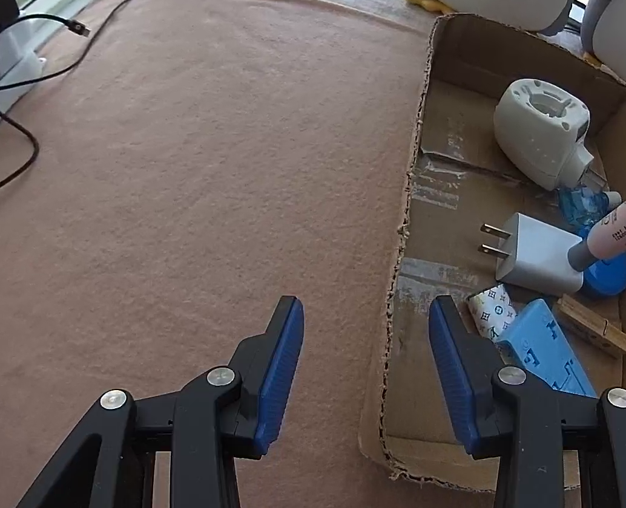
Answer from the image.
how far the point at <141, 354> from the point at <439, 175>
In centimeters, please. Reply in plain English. Roughly 19.3 cm.
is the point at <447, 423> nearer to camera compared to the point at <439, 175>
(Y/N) Y
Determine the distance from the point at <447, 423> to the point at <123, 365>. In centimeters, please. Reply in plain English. It's about 15.9 cm.
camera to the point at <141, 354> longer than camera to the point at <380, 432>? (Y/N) Y
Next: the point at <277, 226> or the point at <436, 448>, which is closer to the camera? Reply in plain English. the point at <436, 448>
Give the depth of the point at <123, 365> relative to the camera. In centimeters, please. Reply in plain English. About 16.5 cm.
